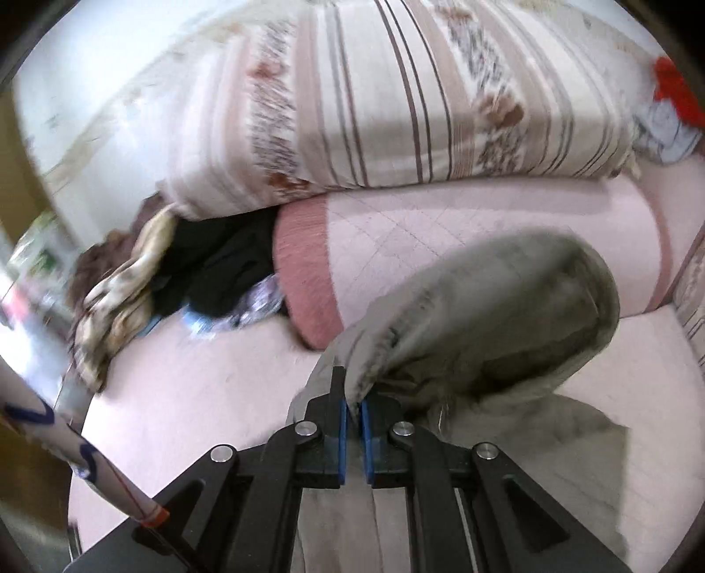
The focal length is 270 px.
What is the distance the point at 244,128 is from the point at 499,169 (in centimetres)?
35.3

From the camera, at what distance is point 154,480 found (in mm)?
269

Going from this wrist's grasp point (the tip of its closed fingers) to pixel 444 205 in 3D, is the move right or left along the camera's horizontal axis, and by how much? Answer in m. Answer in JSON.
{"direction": "right", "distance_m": 0.123}

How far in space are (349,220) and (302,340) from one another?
0.662 ft

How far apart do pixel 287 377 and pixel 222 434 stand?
13.3 cm

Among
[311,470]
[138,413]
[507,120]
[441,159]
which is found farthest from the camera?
[138,413]

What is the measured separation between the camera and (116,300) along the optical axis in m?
0.411

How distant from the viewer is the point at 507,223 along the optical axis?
0.302m

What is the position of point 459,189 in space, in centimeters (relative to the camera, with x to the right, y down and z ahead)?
(14.8, -15.2, 31.8)

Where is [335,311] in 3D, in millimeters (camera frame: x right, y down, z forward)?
(-19, 13, 400)

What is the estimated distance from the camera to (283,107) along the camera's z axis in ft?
0.890

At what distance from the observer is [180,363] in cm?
41.1

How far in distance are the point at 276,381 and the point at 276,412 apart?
5.1 cm

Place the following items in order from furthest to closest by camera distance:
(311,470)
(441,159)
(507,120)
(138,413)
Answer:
1. (138,413)
2. (441,159)
3. (507,120)
4. (311,470)

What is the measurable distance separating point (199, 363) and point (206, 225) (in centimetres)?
26.6

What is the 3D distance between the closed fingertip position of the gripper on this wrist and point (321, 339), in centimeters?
28.8

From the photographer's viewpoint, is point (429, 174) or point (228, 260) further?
point (228, 260)

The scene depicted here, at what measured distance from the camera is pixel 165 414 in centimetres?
34.9

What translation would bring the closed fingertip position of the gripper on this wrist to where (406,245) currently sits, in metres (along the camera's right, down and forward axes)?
(0.072, -0.111, 0.208)

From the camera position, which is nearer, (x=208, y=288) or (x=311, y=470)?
(x=311, y=470)

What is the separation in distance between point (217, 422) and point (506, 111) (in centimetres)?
56.9

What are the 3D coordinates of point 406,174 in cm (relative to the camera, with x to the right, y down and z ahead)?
(7.9, -17.6, 33.3)

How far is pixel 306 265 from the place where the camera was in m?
0.394

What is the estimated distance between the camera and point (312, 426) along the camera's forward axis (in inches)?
2.96

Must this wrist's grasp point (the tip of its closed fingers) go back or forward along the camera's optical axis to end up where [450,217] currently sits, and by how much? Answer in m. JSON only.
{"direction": "forward", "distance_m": 0.190}

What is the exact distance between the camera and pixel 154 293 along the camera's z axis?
1.631 ft

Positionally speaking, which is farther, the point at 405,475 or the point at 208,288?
the point at 208,288
